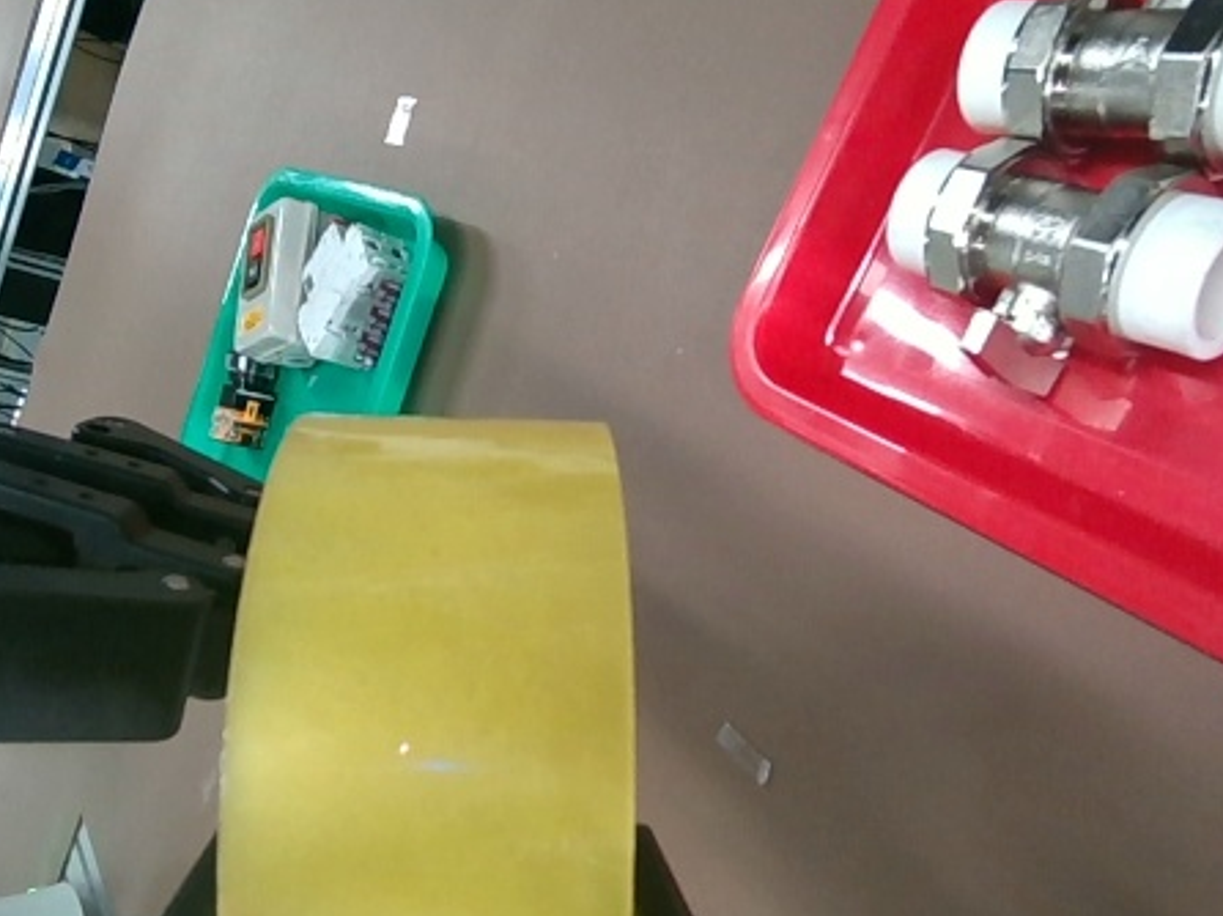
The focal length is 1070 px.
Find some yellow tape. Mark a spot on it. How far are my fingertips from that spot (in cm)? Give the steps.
Where the fingertips would meet: at (447, 878), depth ≈ 16.4 cm
Yellow tape: at (429, 736), depth ≈ 12.5 cm
Forward = object depth - fingertip depth = 12.5 - 16.4 = -3.9 cm
Right of the fingertips ≈ 0.0 cm
Down from the fingertips ≈ -3.1 cm
Total distance = √(forward² + right² + down²) = √((-3.9)² + 0.0² + (-3.1)²) = 5.0 cm
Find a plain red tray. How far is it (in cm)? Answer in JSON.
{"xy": [1207, 495], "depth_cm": 29.7}
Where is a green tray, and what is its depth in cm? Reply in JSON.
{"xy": [330, 390], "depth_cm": 69.8}
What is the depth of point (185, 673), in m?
0.178
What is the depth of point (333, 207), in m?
0.686
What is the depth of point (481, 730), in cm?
12.6
